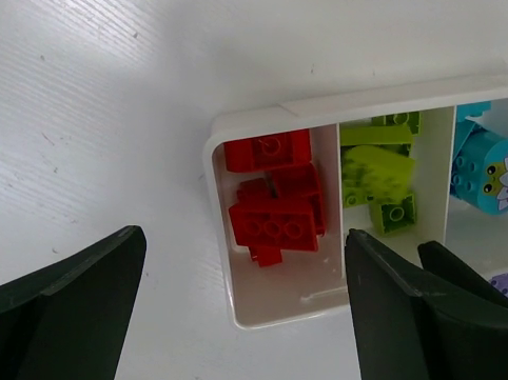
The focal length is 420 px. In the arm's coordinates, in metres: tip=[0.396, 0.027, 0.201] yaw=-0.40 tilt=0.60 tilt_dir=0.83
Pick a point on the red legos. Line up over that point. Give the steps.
Red legos: at (276, 214)
Where the gripper would land: (208, 169)
Offset right in the picture ≈ 0.050 m
Offset up in the picture ≈ -0.043 m
Picture right, in the arm's axes = (cos(yaw), sin(yaw)) = (cos(-0.40), sin(-0.40)) = (0.921, -0.389)
Picture up, in the arm's axes = (-sin(yaw), cos(yaw)) = (0.389, 0.921)
Move = offset right * picture right + offset up * picture up = 0.050 * (0.921, -0.389) + (-0.043) * (0.389, 0.921) = (0.029, -0.059) m
New position = tip + move = (0.396, 0.027) + (0.029, -0.059) = (0.425, -0.032) m
Distance to move = sqrt(0.029^2 + (-0.059)^2) = 0.066 m
Lined up before the move (within 0.02 m)? 0.066 >= 0.02, so no
